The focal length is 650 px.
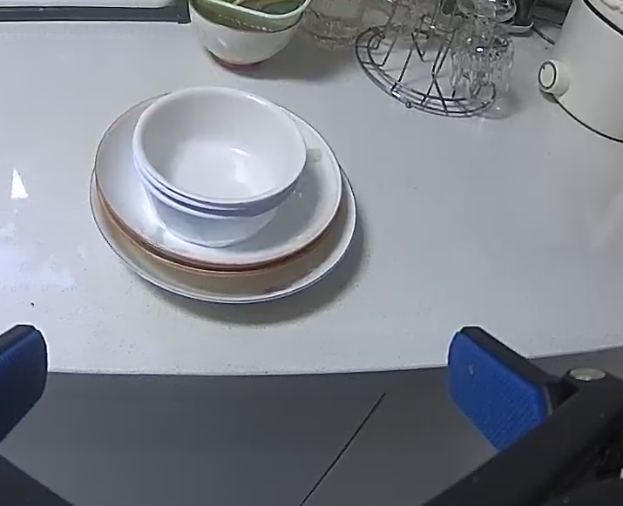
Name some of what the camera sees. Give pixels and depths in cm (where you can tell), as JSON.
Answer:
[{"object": "wire stand", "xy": [443, 52]}, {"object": "white bowls", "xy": [220, 165], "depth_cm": 49.0}, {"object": "plates", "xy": [305, 238], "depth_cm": 45.8}]

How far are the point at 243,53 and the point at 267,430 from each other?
0.351 meters

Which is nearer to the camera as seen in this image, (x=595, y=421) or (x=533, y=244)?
(x=595, y=421)

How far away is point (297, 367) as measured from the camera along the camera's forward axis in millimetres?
445

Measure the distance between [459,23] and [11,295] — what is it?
1.591 ft

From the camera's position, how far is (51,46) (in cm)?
61.2

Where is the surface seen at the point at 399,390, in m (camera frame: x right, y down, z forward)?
(0.068, 0.106, 0.495)

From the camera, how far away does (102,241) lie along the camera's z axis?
0.474 m

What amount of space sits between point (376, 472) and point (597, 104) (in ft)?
1.573

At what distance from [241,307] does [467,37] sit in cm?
36.9

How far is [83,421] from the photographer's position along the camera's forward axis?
461 mm

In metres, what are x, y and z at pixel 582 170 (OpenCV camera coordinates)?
(0.298, -0.084, 0.672)

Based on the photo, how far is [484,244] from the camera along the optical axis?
1.850 ft

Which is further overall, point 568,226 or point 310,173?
point 568,226

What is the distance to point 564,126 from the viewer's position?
0.719 metres

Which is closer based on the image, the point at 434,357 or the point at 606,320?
the point at 434,357

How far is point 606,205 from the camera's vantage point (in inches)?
25.29

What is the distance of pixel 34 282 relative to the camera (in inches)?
17.21
